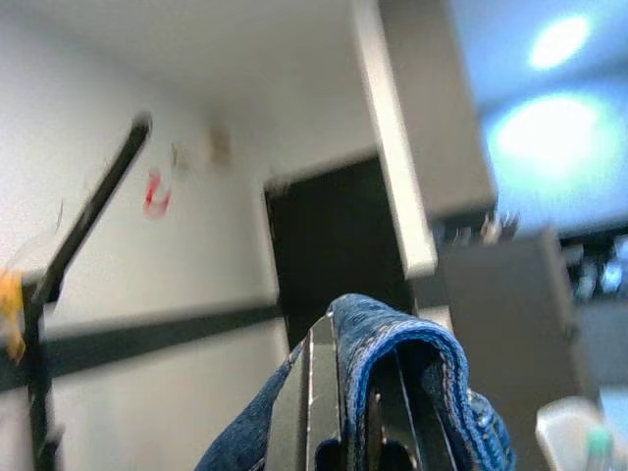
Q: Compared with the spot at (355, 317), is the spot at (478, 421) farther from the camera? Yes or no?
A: no
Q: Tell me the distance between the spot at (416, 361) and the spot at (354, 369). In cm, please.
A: 1.3 cm
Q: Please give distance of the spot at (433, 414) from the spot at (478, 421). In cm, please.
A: 0.9 cm
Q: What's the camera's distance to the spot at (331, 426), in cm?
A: 6.7 cm
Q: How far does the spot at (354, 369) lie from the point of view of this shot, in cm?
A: 7.3 cm
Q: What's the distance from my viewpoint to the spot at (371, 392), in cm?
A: 7.1 cm
